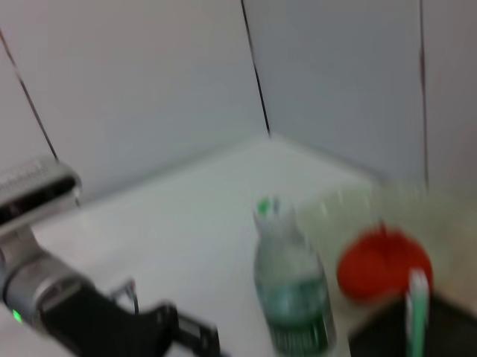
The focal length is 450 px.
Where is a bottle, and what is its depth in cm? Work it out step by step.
Location: (291, 298)
Edges: (255, 284), (323, 271)
Size in pixels = sqrt((323 - 255)^2 + (284 - 271)^2) = 69 px
Real size: about 5.8 cm
Distance = focal length * real size / size in pixels = 450 * 5.8 / 69 = 37.8 cm
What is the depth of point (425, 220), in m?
0.53
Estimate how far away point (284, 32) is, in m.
0.75
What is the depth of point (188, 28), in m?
0.80
